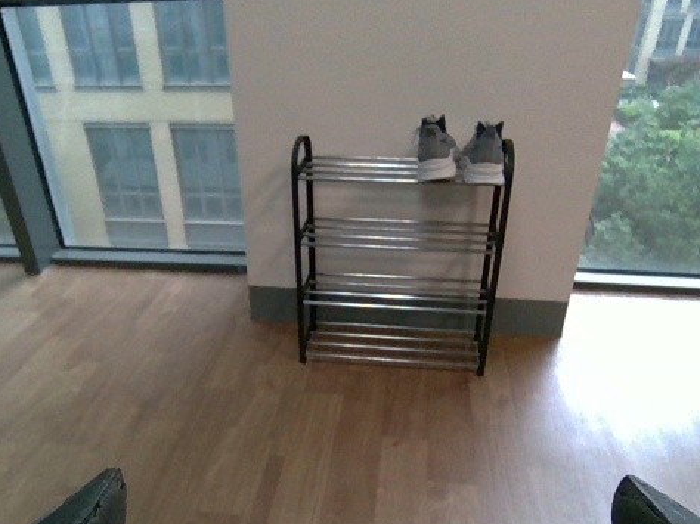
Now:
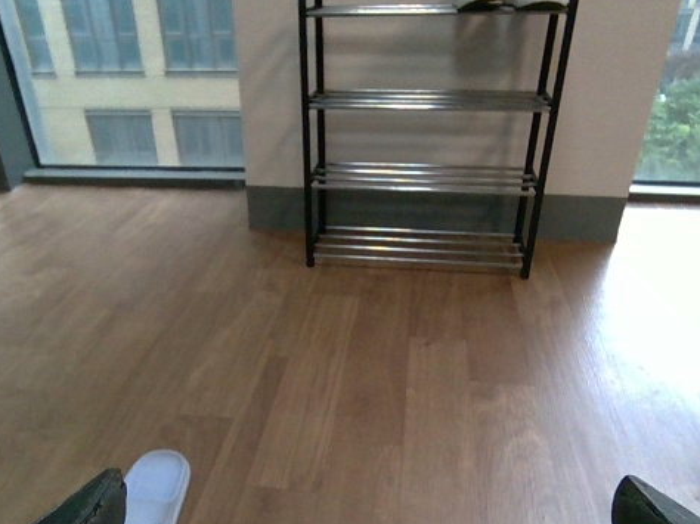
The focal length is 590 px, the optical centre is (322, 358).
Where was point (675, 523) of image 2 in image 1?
on the gripper
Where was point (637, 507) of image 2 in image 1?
on the gripper
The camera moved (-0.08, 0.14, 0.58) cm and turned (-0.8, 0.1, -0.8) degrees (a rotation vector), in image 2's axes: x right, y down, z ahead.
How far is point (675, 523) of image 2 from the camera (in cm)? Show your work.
Same point in image 1: it moves with the camera, so can't triangulate
Depth by eye ≈ 8.5 cm
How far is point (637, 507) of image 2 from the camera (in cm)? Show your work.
Same point in image 1: it moves with the camera, so can't triangulate
Depth by eye ≈ 9.3 cm
